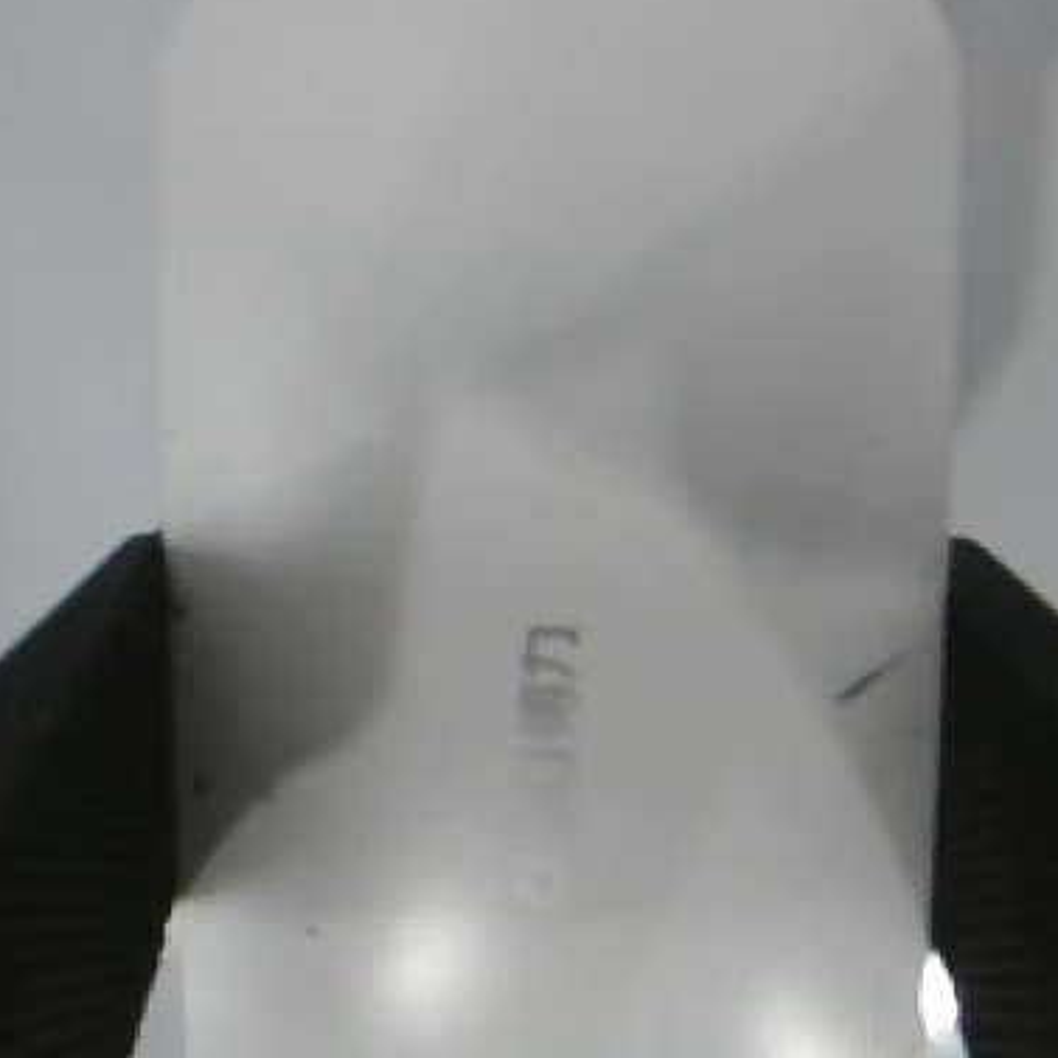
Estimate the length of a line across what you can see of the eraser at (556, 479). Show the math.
Actual size ~ 5.9 cm
Opposite edges: (164, 479), (947, 479)
Size in pixels = 947 - 164 = 783 px
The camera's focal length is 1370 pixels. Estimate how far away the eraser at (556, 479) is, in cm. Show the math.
Depth = focal length * actual size / size in pixels = 1370 * 5.9 / 783 = 10.3 cm
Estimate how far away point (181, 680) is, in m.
0.106
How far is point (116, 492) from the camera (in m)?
0.197
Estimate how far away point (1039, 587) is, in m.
0.196
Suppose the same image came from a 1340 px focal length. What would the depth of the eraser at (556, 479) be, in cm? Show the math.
Depth = focal length * actual size / size in pixels = 1340 * 5.9 / 783 = 10.1 cm
